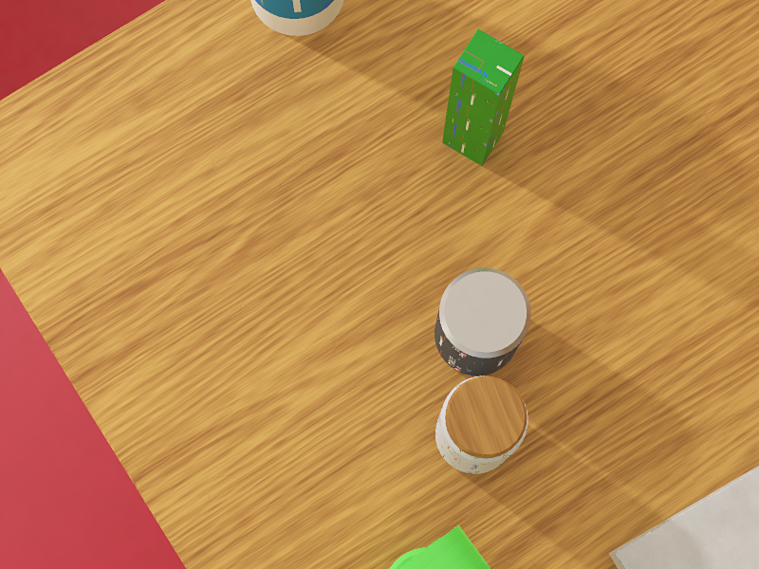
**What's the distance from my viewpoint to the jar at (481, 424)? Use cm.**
108.0 centimeters

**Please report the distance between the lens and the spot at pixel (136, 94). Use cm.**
128.6 centimeters

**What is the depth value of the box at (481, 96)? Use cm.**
110.9 centimeters

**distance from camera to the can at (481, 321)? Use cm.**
113.1 centimeters

